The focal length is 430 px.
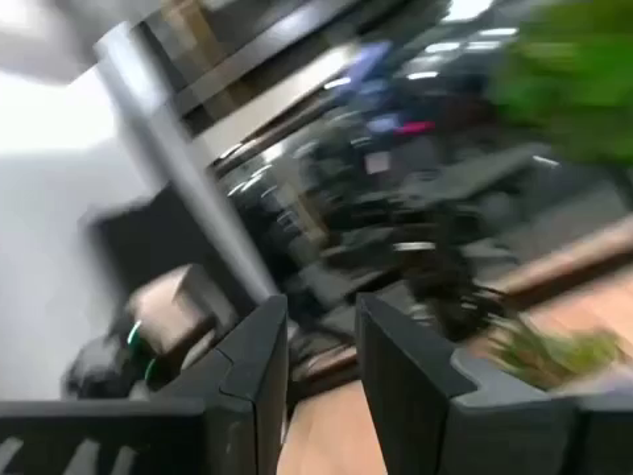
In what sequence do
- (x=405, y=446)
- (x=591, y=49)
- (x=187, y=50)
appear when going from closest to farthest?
(x=405, y=446)
(x=591, y=49)
(x=187, y=50)

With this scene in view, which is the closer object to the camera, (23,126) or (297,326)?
(297,326)

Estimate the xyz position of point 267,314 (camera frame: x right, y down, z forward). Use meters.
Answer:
(-0.011, 0.017, 0.091)

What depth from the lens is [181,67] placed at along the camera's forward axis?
142.13 inches

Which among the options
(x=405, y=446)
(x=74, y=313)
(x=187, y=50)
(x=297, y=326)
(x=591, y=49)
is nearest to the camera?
(x=405, y=446)

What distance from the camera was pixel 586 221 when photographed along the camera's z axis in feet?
10.47

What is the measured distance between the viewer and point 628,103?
0.791ft

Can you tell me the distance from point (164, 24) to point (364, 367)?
13.507 ft

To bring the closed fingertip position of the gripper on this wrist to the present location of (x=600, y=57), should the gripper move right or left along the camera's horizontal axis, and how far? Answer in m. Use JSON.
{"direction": "right", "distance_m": 0.148}

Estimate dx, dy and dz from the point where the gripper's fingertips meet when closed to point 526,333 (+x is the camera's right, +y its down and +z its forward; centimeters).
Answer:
(23.6, 9.0, 39.3)

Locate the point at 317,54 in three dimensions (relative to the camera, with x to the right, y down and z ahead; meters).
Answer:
(-0.001, -1.494, 3.497)

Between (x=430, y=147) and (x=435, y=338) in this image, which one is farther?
(x=430, y=147)

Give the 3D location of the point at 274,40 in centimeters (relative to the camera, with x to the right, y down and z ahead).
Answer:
(-34.5, -161.4, 347.4)

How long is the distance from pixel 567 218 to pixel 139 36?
3.72 meters

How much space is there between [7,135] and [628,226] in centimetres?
351.9

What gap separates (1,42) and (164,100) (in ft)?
3.97

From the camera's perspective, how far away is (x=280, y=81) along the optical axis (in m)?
3.57

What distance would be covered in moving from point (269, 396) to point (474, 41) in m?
3.71

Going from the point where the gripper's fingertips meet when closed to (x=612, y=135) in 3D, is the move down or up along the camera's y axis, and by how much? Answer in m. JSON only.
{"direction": "up", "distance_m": 0.076}

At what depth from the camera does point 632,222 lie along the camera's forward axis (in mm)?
818

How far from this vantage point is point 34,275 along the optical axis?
2.74m

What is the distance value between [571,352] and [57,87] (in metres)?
3.82

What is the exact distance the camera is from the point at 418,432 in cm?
6.9

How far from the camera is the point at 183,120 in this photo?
3.73 metres

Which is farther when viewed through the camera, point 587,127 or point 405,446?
point 587,127

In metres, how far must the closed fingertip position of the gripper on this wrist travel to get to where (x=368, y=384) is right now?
0.02

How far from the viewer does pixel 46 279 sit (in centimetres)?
277.3
